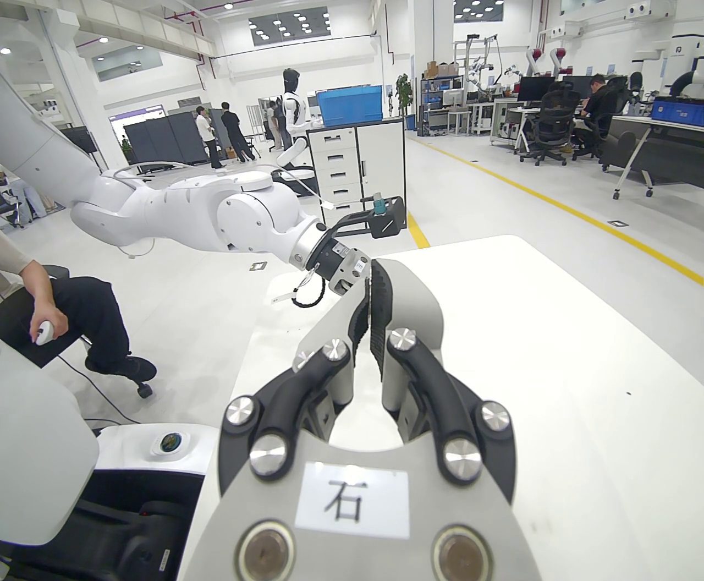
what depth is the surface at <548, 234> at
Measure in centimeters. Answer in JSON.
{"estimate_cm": 213.0}

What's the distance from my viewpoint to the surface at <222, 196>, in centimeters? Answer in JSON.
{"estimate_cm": 33.5}

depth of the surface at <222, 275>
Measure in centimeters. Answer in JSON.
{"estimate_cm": 216.9}

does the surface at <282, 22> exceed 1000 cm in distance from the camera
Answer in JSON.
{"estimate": false}

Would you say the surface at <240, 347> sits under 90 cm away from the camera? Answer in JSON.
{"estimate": false}

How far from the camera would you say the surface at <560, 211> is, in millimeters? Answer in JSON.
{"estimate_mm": 2451}

